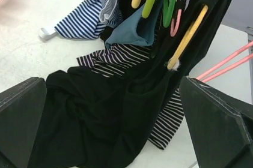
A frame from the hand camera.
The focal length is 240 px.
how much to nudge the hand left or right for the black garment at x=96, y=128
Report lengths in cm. 3.2 cm to the left to line up with the black garment at x=96, y=128.
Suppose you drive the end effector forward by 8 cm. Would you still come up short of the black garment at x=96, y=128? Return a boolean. True
